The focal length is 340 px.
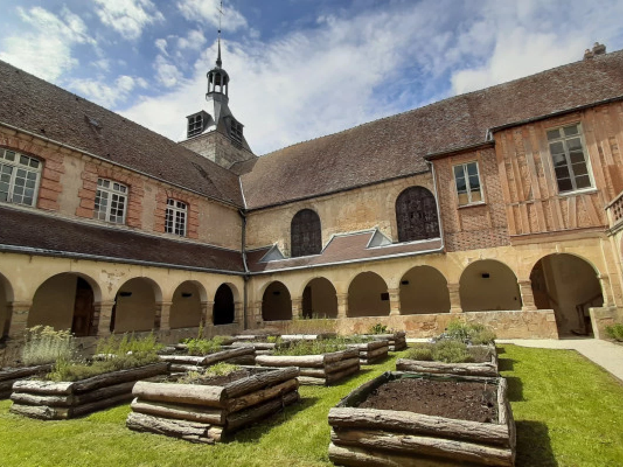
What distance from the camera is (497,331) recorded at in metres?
9.73

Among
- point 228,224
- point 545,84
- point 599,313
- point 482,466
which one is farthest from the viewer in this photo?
point 228,224

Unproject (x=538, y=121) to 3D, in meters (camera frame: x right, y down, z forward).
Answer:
(6.98, -3.46, 10.24)

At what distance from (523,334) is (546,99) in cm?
857

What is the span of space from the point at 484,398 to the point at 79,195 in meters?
12.6

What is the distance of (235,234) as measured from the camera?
16.7 meters

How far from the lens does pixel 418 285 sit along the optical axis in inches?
537

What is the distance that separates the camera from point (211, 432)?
3.46 metres

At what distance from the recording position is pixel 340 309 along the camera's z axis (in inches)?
490

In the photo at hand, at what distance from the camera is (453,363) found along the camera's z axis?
14.9ft

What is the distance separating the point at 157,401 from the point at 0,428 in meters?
2.08

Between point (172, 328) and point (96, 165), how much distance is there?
243 inches

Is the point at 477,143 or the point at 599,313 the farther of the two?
the point at 477,143

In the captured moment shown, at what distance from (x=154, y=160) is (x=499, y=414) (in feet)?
48.9

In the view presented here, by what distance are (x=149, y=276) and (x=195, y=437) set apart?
852 cm

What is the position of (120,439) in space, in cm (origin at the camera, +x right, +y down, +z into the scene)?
(-201, 217, 366)

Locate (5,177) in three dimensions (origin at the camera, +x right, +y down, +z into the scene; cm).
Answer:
(-864, -160, 995)

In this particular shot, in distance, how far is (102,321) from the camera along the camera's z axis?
9798 millimetres

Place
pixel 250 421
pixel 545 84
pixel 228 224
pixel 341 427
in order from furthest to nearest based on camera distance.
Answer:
pixel 228 224 → pixel 545 84 → pixel 250 421 → pixel 341 427

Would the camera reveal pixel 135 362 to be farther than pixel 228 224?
No

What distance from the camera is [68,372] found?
16.6ft

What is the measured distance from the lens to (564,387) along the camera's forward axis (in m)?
4.52
